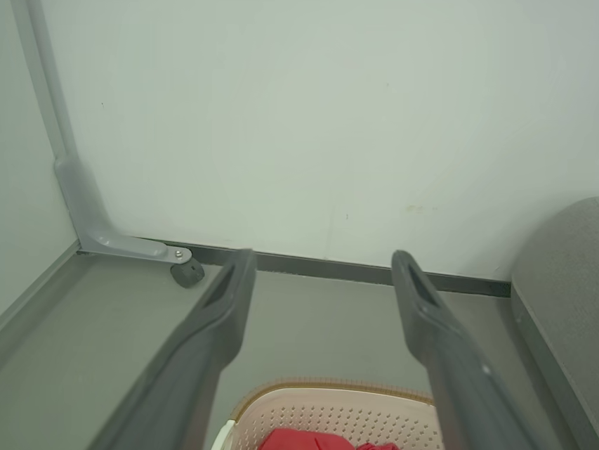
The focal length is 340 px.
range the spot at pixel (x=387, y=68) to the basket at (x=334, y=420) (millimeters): 529
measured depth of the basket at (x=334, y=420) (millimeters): 451
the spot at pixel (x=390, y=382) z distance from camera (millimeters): 590
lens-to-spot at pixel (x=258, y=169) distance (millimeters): 650
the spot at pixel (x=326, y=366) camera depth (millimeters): 604
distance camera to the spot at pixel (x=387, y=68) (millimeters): 536
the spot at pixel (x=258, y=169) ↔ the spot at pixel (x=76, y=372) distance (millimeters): 457
